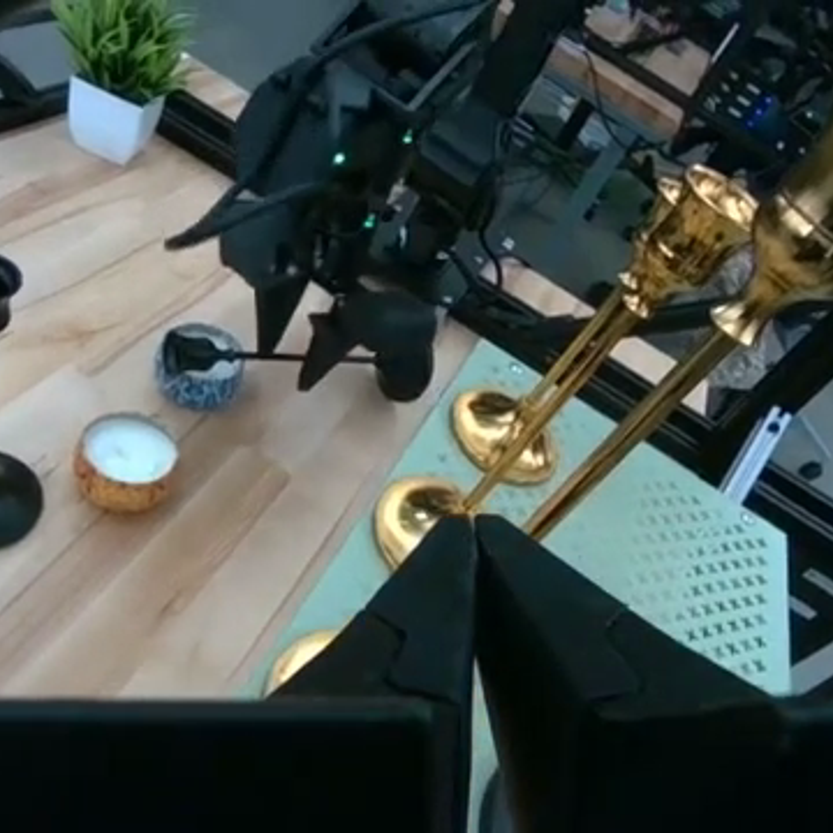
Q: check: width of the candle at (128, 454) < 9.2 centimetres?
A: yes
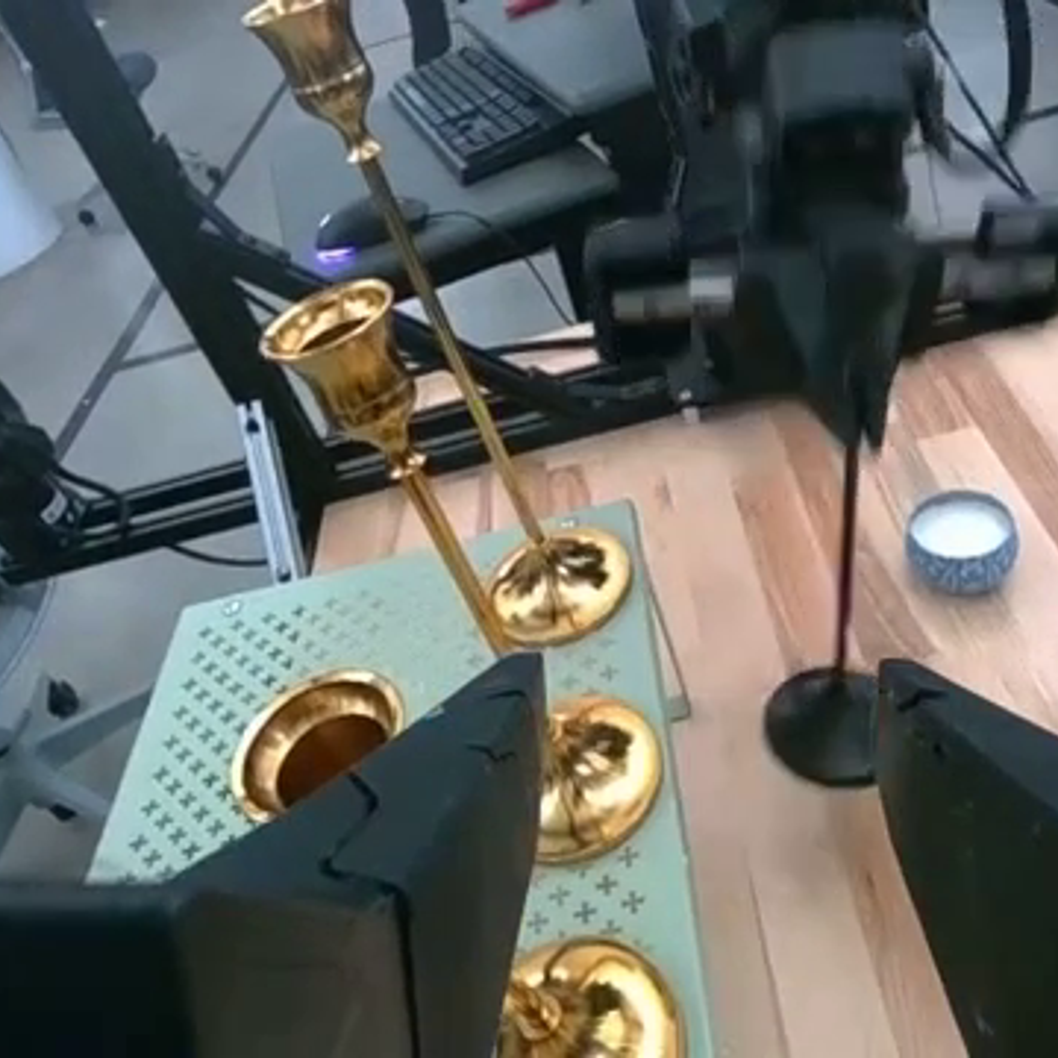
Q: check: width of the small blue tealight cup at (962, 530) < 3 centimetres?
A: no
